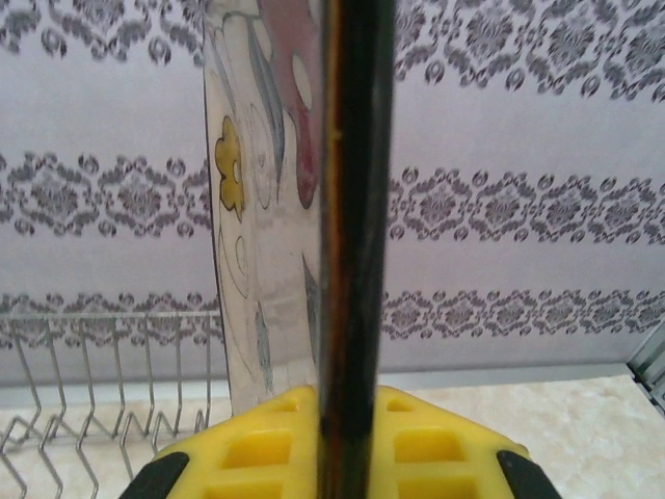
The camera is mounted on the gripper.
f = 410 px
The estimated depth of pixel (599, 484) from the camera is 37.8 centimeters.
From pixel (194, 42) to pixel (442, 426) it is 26.0 centimeters.
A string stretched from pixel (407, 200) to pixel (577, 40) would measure 15.8 centimeters.
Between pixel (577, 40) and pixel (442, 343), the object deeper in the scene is pixel (442, 343).
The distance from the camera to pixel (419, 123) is 29.8 centimeters.
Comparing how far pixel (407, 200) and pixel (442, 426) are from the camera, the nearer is pixel (442, 426).
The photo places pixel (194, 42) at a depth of 24.8 centimeters.
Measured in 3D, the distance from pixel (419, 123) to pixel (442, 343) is 26.2 centimeters.
